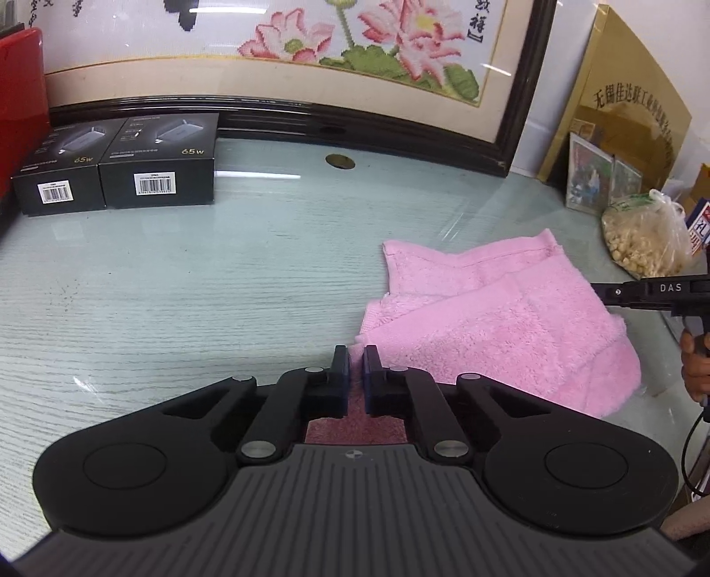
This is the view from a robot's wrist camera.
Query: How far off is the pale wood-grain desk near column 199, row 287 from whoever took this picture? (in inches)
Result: Approx. 8.0 in
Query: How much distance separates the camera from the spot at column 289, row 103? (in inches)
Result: Approx. 13.3 in
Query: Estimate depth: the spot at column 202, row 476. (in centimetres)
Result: Approx. 4.8 cm
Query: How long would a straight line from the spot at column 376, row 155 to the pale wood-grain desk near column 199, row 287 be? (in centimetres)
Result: Approx. 28.7 cm
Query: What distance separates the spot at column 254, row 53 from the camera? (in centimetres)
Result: Approx. 29.3 cm
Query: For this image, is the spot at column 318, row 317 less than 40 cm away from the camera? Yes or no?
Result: Yes
